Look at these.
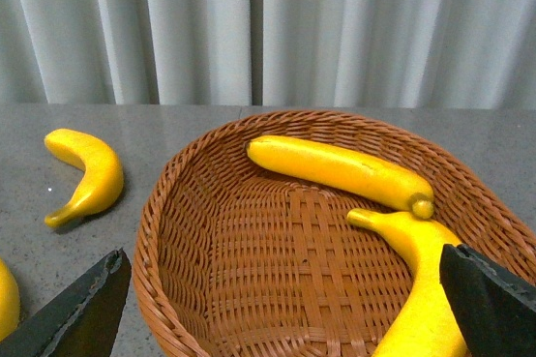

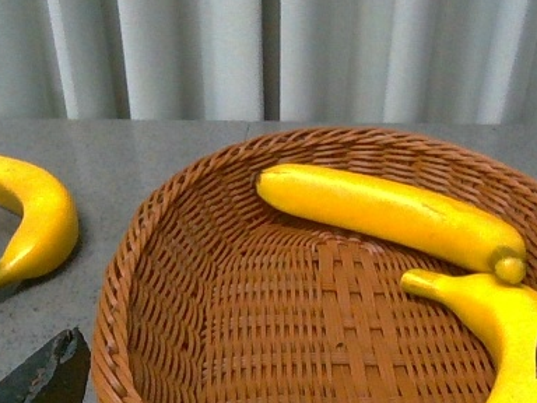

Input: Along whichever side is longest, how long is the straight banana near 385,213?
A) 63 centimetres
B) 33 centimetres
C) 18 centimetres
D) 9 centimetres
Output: C
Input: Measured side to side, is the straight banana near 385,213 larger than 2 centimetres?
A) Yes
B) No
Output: A
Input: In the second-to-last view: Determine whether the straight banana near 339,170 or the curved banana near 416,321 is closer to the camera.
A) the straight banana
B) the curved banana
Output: B
